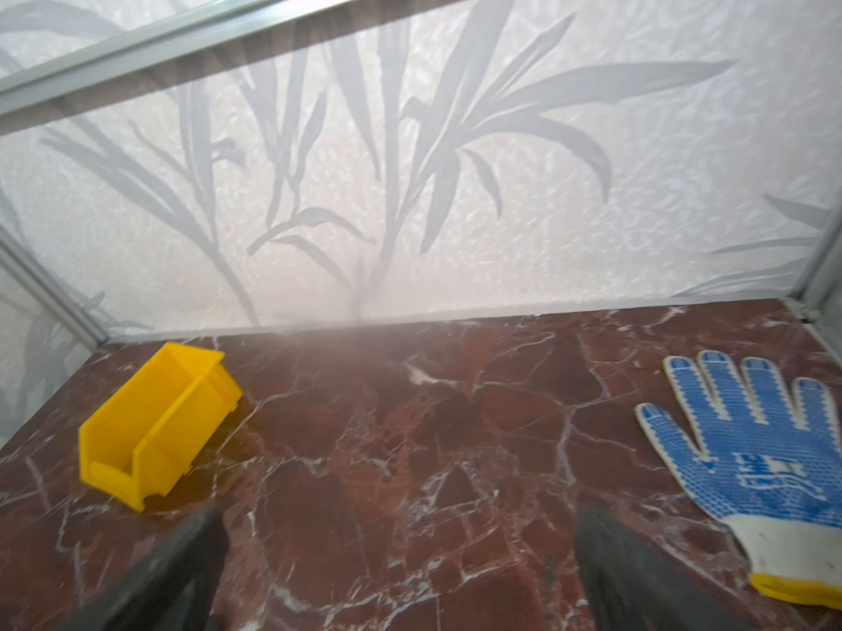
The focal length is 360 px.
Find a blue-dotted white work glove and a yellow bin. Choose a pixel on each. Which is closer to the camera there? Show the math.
Blue-dotted white work glove: at (764, 471), depth ≈ 30.1 cm
Yellow bin: at (140, 452), depth ≈ 38.8 cm
Comparison: 30.1 < 38.8
Answer: blue-dotted white work glove
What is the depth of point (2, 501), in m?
0.49
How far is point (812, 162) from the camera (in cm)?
37.1
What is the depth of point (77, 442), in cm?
53.4
